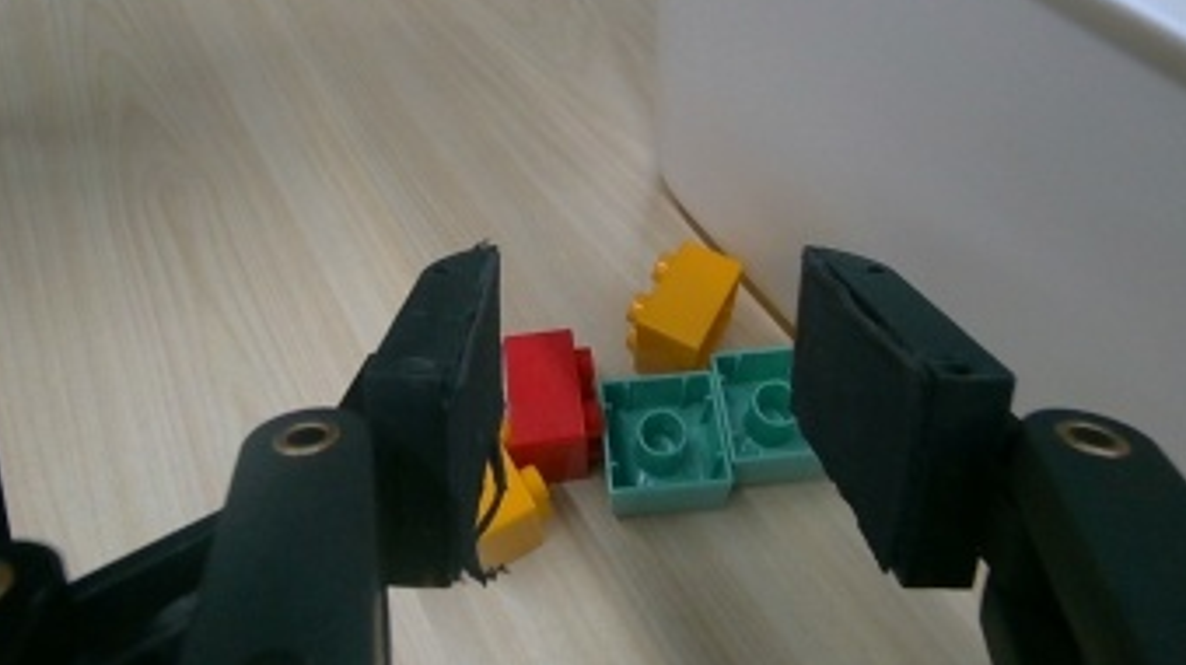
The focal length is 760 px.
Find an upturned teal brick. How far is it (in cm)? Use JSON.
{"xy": [701, 442], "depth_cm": 20.9}
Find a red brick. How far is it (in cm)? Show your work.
Pixel: (551, 397)
Edge pixels: (552, 330), (552, 481)
Size in the image = 481 − 330 = 151 px
Physical size ≈ 4.1 cm
Depth = focal length × physical size / size in the image = 760 × 4.1 / 151 = 20.6 cm
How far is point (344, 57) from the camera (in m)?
0.323
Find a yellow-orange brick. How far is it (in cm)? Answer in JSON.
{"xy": [523, 509], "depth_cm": 18.0}
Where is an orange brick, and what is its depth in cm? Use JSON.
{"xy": [687, 302], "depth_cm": 21.0}
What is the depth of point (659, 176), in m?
0.279
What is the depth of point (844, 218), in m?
0.178
